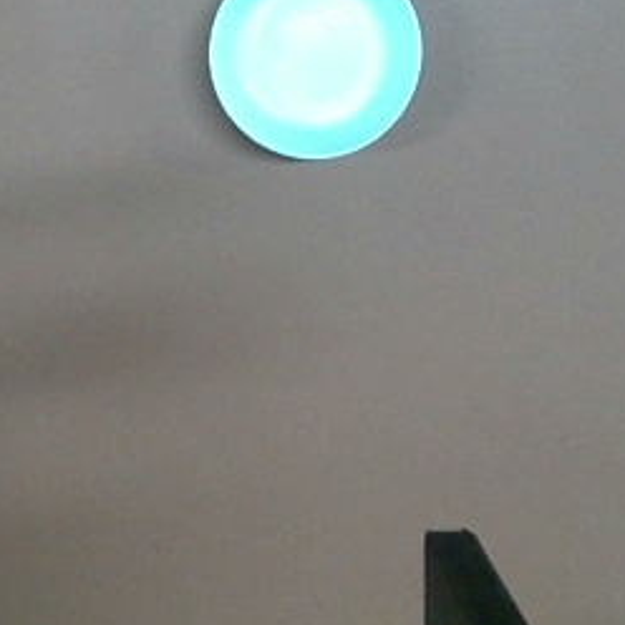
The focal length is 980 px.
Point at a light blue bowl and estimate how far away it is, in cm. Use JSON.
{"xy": [316, 28], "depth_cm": 58.7}
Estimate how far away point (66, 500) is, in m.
0.651
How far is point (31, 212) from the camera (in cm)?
62.1
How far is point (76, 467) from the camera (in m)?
0.647
